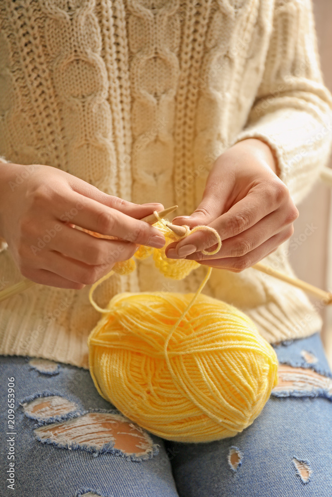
Tell me how wide the yellow yarn ball is. In mm, please. Roughly is fine. 135 mm
Please tell me the depth of the yellow yarn ball as seen from the camera. In mm, please. Roughly is fine. 378 mm
